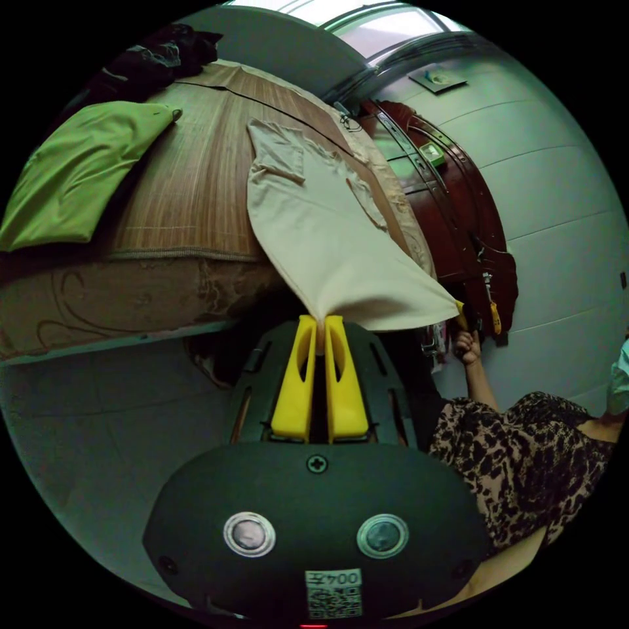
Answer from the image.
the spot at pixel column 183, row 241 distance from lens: 14.5 in
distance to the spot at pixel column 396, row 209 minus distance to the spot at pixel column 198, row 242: 48.9 in
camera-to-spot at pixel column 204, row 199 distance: 16.5 in
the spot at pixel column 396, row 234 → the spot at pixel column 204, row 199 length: 58.2 in
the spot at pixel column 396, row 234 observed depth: 55.6 in
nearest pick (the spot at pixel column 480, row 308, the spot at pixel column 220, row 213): the spot at pixel column 220, row 213
